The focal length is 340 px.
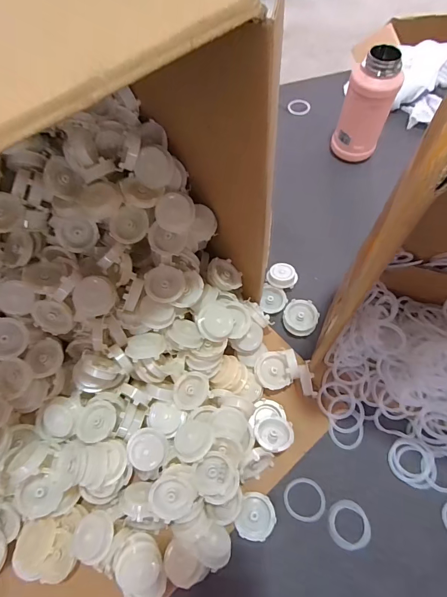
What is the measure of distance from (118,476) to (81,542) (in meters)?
0.086

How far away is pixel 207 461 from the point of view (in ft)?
1.595

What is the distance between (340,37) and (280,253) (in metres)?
2.147

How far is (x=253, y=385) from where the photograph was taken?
1.841 feet

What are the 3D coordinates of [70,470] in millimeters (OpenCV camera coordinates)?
(-201, 225, 450)

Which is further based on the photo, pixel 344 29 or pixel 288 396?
pixel 344 29

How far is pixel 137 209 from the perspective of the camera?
50.6 centimetres

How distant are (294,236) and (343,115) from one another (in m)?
0.277

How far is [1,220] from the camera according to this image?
46.6 cm

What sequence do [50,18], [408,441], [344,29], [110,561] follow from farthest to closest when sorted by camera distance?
[344,29]
[408,441]
[110,561]
[50,18]

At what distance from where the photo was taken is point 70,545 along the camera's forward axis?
1.517ft

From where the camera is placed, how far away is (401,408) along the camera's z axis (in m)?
0.543

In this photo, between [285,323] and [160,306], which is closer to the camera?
[160,306]

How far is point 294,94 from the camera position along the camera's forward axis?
913mm

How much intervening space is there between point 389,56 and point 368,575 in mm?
855

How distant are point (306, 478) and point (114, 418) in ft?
0.993

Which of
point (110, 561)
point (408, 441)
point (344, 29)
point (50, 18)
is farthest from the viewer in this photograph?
point (344, 29)

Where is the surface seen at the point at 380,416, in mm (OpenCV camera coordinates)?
(256, 192, 560)

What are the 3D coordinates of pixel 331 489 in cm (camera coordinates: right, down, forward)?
(16.5, 29.2, 52.5)

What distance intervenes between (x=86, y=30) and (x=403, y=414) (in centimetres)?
68.5

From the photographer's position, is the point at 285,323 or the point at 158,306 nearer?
the point at 158,306

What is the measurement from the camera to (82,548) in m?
0.440

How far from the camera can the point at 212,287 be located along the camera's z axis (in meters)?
0.555
